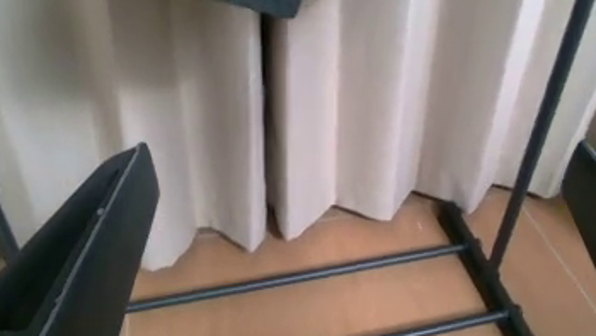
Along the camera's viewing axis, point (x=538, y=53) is 1021 millimeters out.
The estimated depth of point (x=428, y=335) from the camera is 953 millimeters.
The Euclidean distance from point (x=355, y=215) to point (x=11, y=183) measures 646 millimeters.
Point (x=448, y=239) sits 1131 millimeters from the camera.
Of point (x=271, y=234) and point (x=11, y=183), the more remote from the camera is point (x=271, y=234).
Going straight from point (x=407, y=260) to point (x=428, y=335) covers 168 millimeters.
